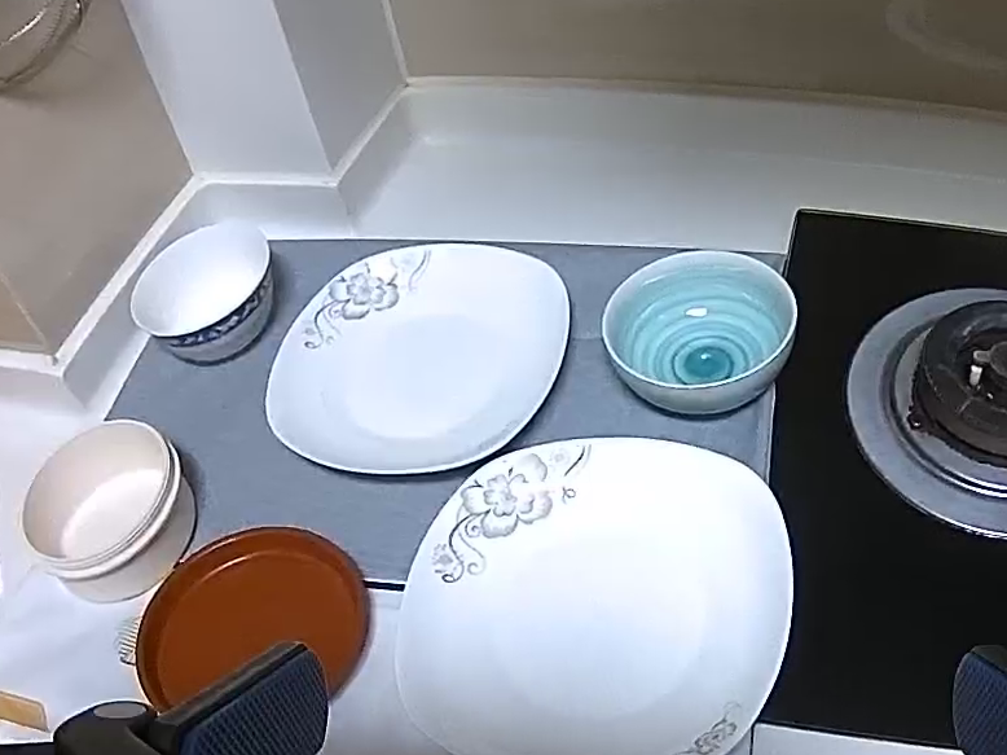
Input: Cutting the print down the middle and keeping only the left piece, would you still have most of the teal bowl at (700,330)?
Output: No
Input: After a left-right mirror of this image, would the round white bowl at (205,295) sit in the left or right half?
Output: Right
